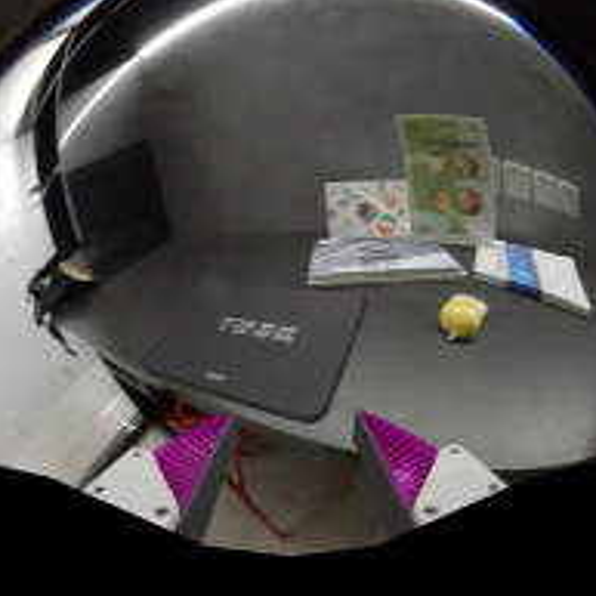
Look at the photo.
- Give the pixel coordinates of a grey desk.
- (409, 353)
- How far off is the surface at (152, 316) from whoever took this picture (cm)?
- It's roughly 49.2 cm from the lens.
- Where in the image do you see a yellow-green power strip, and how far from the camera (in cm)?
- I'd need a view that shows the yellow-green power strip, and this one doesn't.
